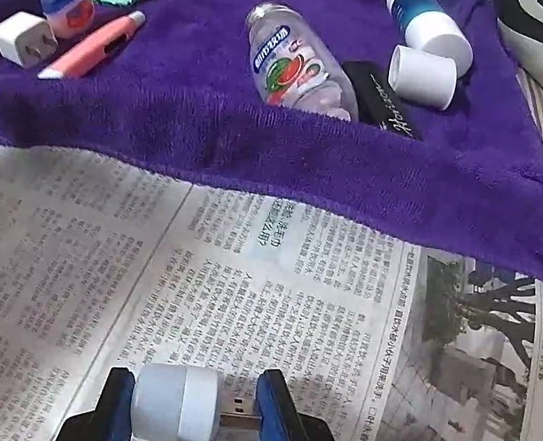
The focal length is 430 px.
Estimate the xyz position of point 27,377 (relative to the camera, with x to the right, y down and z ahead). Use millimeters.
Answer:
(-83, 53, 121)

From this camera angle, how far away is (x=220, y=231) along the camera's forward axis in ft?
0.54

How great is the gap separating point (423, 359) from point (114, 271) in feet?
0.39

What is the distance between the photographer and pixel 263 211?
173 millimetres

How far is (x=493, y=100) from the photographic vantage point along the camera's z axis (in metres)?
0.20

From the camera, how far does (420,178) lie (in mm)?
154

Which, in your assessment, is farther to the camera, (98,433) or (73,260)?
(73,260)

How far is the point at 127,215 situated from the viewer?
16.6cm

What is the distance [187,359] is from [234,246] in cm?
4.7

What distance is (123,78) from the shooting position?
210 millimetres

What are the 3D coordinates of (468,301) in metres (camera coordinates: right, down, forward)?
(0.080, 0.030, 0.157)

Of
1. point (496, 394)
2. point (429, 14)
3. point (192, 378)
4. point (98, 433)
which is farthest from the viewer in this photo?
point (429, 14)

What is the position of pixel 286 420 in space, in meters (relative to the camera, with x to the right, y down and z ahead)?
(0.005, 0.045, 0.090)

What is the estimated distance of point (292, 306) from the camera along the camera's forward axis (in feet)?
0.49

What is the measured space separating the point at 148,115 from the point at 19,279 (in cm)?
8.2

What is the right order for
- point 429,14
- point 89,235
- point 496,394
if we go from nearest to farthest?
point 496,394
point 89,235
point 429,14

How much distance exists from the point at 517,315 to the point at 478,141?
0.09 metres

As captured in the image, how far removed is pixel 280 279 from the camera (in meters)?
0.16

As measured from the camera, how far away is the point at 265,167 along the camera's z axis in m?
0.17

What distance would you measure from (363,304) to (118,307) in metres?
0.09

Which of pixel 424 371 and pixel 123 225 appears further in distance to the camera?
pixel 123 225

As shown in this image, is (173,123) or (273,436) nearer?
(273,436)
